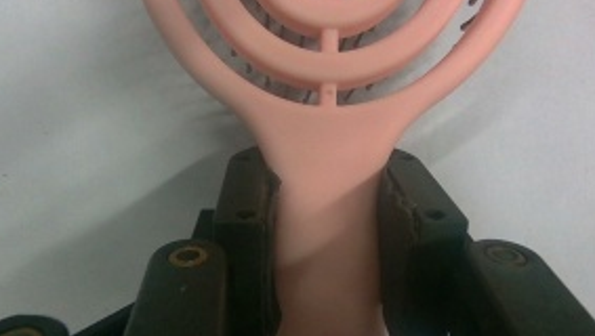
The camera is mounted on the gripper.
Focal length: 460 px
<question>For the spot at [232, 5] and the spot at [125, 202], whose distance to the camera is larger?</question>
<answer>spot at [125, 202]</answer>
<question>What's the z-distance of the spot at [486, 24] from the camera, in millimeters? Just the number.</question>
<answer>75</answer>
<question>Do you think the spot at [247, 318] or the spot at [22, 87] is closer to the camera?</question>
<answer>spot at [247, 318]</answer>
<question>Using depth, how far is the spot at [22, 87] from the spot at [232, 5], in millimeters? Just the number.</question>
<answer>68</answer>
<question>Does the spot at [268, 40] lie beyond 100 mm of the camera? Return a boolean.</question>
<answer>false</answer>
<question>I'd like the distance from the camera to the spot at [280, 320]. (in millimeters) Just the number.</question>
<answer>81</answer>
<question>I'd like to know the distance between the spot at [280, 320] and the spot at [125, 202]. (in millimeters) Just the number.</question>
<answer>50</answer>
